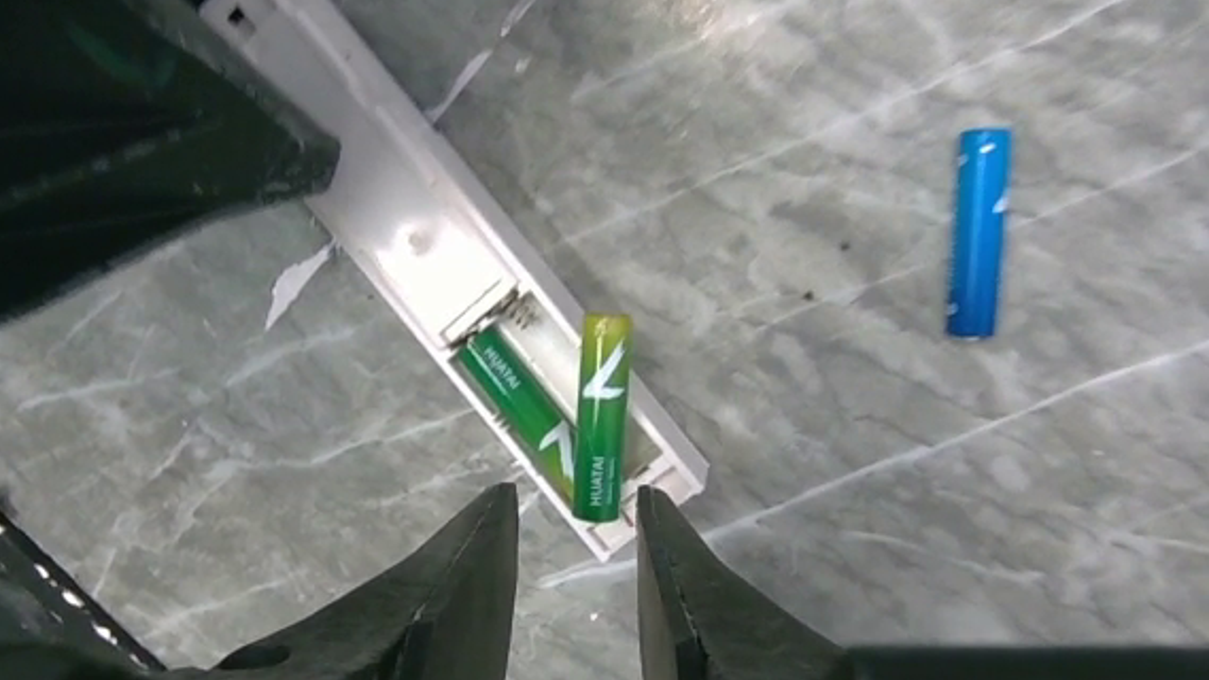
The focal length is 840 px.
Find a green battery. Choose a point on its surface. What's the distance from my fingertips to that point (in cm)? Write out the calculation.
Where the fingertips would meet: at (571, 507), depth ≈ 14.9 cm
Green battery: at (608, 334), depth ≈ 16.7 cm
Ahead = object depth - fingertip depth = 16.7 - 14.9 = 1.8 cm
Right of the fingertips ≈ 0.7 cm
Down from the fingertips ≈ -3.2 cm
Distance = sqrt(ahead^2 + right^2 + down^2) = sqrt(1.8^2 + 0.7^2 + (-3.2)^2) = 3.7 cm
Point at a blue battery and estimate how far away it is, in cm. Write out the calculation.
Location: (984, 147)
Edges: (971, 336), (986, 128)
Apparent size = sqrt((986 - 971)^2 + (336 - 128)^2) = 209 px
True size ≈ 4.2 cm
Depth = focal length * true size / apparent size = 840 * 4.2 / 209 = 16.9 cm
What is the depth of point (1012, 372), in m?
0.186
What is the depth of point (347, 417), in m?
0.215
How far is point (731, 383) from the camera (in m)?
0.197
